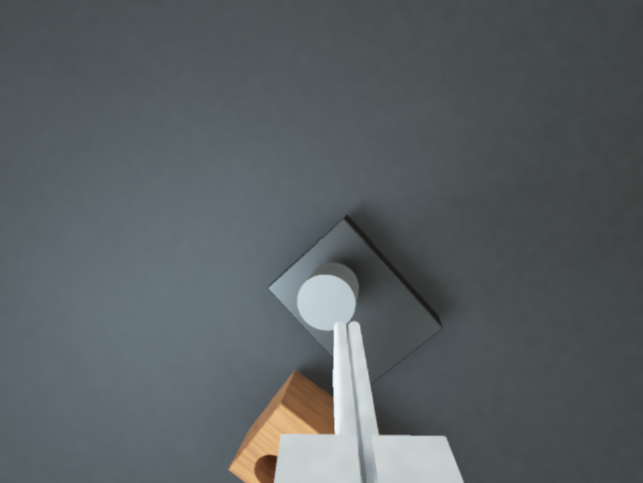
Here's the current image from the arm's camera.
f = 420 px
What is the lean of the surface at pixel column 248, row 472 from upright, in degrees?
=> 89
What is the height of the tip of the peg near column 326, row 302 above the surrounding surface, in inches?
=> 0.9
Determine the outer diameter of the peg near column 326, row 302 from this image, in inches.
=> 0.9
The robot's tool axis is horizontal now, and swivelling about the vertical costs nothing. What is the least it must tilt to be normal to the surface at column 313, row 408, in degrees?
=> 0
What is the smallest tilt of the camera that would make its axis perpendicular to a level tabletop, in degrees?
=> 12
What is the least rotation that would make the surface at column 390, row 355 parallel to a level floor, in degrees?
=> 0
